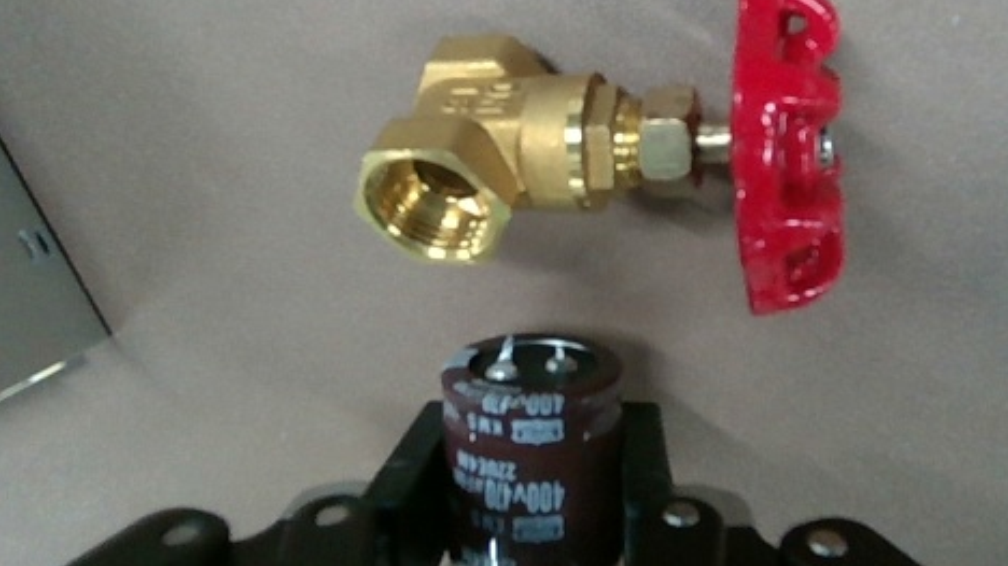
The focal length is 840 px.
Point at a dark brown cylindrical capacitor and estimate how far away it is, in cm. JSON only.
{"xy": [530, 401], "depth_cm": 12.3}
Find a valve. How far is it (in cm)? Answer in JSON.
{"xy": [502, 134], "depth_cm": 13.0}
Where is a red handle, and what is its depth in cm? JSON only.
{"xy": [789, 207], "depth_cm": 11.0}
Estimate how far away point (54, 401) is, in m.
0.189
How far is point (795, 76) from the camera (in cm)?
10.8
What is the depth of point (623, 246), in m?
0.160
